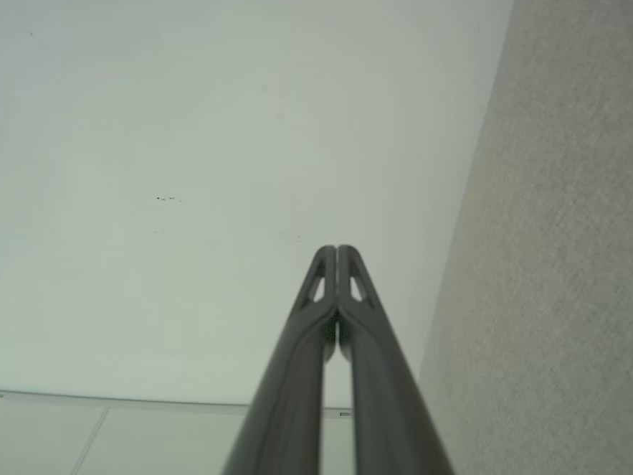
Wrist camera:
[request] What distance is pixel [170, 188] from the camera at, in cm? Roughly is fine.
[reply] 65
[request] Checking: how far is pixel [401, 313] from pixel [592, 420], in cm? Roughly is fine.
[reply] 63
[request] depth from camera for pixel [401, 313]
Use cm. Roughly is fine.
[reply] 80
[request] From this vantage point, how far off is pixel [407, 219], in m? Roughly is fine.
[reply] 0.65
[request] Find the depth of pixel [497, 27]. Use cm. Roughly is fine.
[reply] 45
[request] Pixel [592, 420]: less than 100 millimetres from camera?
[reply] no
